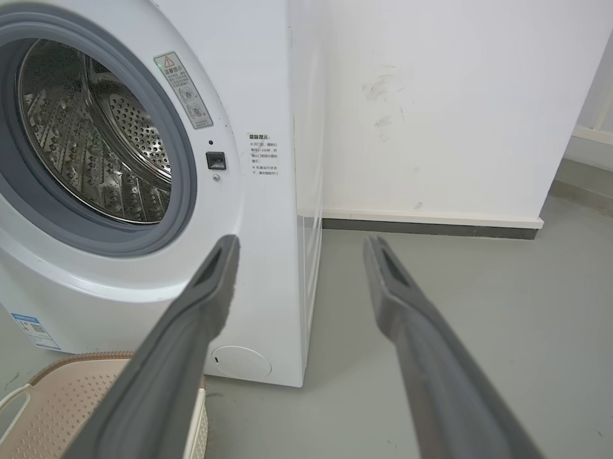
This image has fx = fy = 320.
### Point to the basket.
(60,401)

